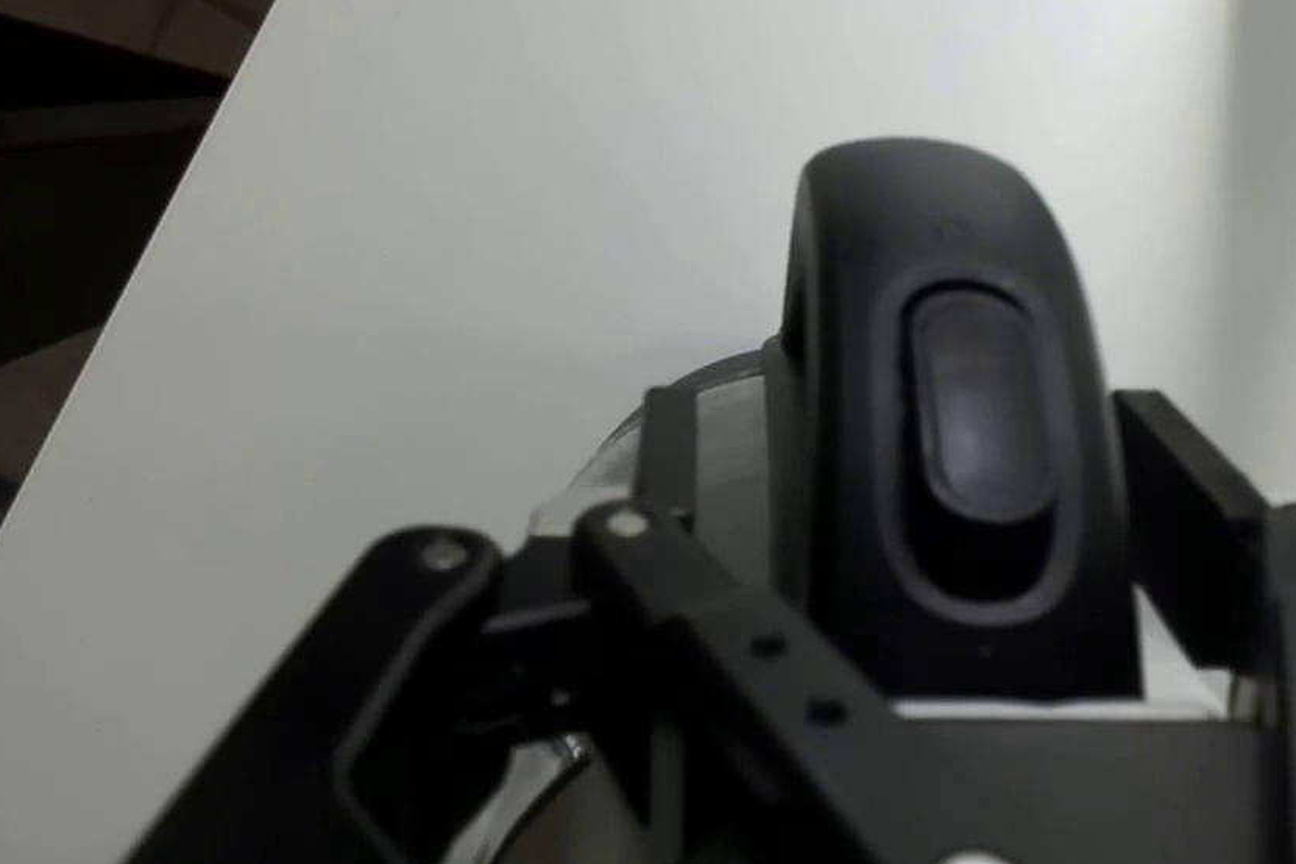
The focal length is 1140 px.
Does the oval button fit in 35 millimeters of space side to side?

Yes

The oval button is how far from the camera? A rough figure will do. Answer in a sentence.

The oval button has a depth from the camera of 144 millimeters.

